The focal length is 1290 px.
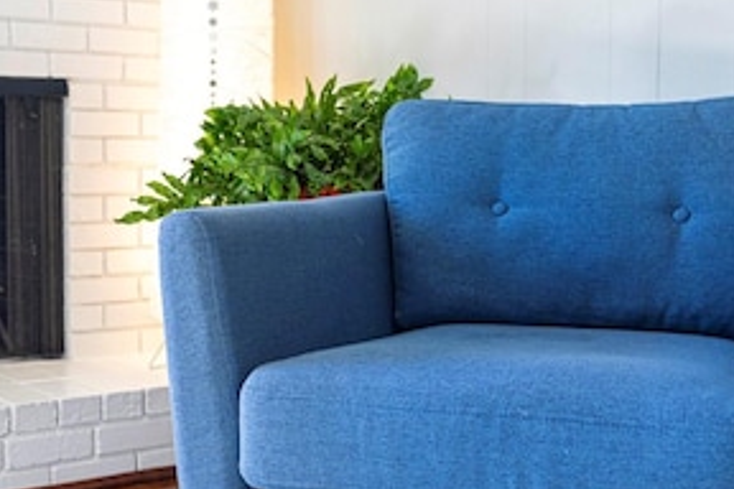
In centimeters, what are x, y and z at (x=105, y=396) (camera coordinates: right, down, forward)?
(-56, 33, 276)

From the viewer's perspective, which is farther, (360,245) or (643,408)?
(360,245)

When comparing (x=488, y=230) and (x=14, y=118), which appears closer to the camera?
(x=488, y=230)

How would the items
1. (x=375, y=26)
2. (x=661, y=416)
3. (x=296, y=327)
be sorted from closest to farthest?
(x=661, y=416)
(x=296, y=327)
(x=375, y=26)

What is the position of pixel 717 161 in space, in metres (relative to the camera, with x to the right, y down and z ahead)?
(0.51, -0.12, 1.97)

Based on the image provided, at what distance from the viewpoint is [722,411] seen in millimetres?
1419

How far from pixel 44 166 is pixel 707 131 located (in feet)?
5.70

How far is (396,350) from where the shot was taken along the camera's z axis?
5.60 ft

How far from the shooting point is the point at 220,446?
163 centimetres

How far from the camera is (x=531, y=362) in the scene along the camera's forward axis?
62.1 inches

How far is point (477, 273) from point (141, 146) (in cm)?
146

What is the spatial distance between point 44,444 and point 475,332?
114cm

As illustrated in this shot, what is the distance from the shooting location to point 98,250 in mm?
3226

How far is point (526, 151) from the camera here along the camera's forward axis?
2094 mm

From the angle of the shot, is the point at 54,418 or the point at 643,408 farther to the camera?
the point at 54,418

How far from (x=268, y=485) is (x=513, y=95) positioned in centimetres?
133

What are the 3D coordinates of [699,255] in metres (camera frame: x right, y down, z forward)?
(0.48, 0.02, 1.97)

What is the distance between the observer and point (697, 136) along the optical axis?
200 cm

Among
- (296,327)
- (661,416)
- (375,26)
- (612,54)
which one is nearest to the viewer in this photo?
(661,416)

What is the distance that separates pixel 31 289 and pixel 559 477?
1.99 m

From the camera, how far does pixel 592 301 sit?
80.2 inches

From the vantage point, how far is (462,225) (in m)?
2.08

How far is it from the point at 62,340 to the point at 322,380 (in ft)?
5.74
